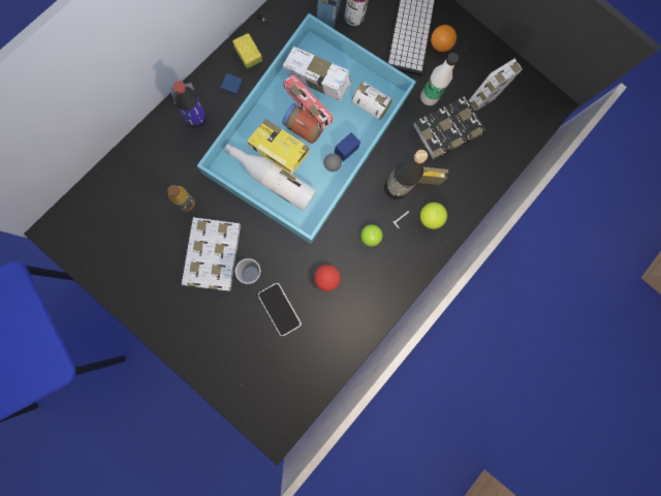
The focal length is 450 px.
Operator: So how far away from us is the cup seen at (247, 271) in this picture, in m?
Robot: 1.36 m
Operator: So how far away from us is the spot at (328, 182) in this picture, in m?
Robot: 1.42 m
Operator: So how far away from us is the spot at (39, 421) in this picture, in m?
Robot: 1.82 m
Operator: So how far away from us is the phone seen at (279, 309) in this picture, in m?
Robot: 1.35 m
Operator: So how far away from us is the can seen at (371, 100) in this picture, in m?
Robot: 1.39 m
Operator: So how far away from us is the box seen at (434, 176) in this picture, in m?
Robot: 1.37 m
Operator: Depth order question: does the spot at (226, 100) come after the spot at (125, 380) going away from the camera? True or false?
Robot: false
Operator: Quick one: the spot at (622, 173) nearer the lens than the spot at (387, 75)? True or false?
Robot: false
